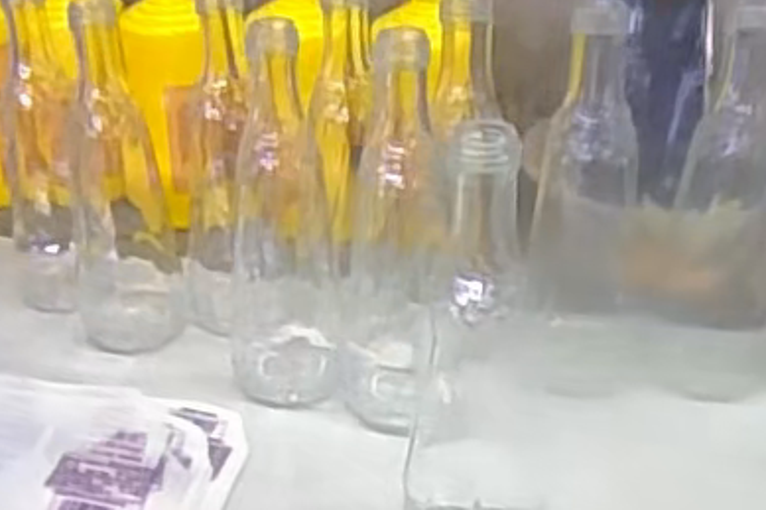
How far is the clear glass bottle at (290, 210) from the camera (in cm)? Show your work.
Edges: (285, 17), (282, 406)
Actual span ≈ 21.0 cm
Span in pixels = √((285 − 282)² + (406 − 17)²) = 389 px
Focal length ≈ 1120 px
Distance from the camera = focal length × actual span / span in pixels = 1120 × 21.0 / 389 = 60.5 cm
